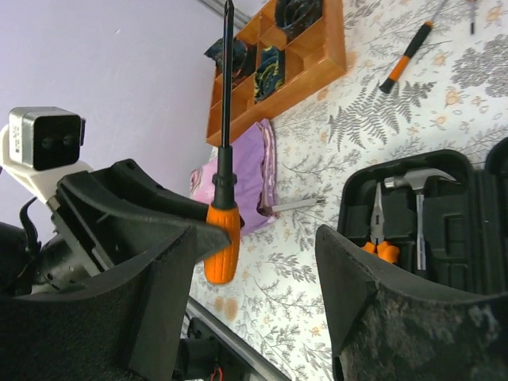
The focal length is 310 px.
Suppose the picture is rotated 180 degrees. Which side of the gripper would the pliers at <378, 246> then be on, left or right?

left

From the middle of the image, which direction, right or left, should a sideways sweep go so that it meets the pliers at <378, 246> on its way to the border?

right

